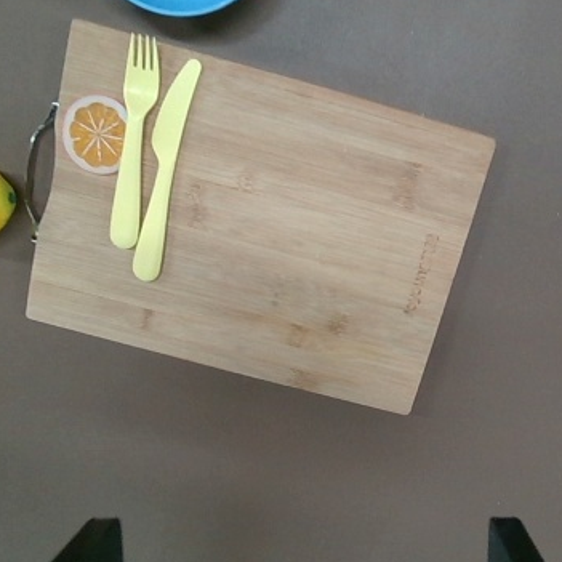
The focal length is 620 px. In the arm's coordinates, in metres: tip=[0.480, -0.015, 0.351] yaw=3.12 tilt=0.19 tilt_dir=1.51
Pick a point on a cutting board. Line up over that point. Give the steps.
Cutting board: at (325, 202)
Where the gripper would land: (334, 258)
Error right in the image ≈ -0.006 m
Error up in the image ≈ 0.044 m
Image right, in the arm's axes = (cos(yaw), sin(yaw)) = (cos(3.12), sin(3.12)) = (-1.000, 0.022)
Image up, in the arm's axes = (-sin(yaw), cos(yaw)) = (-0.022, -1.000)
Move = error right * image right + error up * image up = -0.006 * (-1.000, 0.022) + 0.044 * (-0.022, -1.000) = (0.005, -0.044) m
Goal = tip + move = (0.480, -0.015) + (0.005, -0.044) = (0.485, -0.059) m
Length of the move = sqrt(0.005^2 + (-0.044)^2) = 0.044 m
Lined up already (within 0.02 m)? 0.044 >= 0.02, so no
